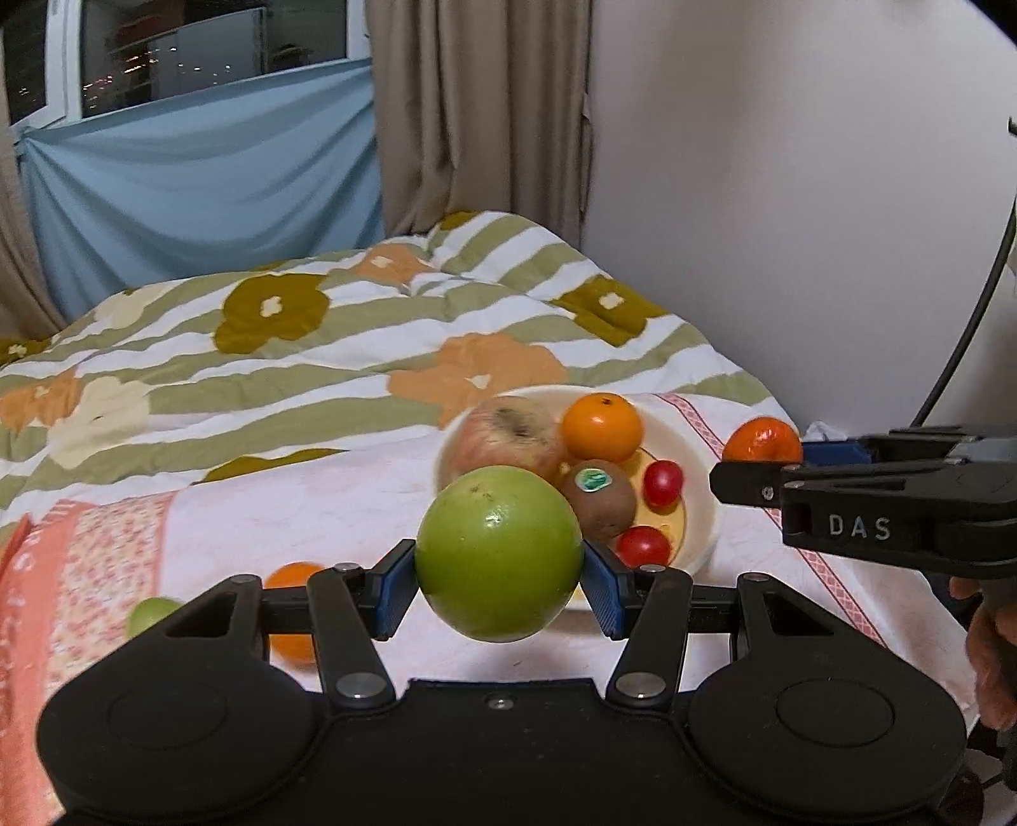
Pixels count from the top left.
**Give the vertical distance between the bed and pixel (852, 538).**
17.2 cm

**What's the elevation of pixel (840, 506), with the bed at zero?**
17.5 cm

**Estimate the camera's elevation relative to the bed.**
25.6 cm

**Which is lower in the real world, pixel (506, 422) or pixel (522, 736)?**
pixel (506, 422)

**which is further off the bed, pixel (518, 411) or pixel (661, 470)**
pixel (518, 411)

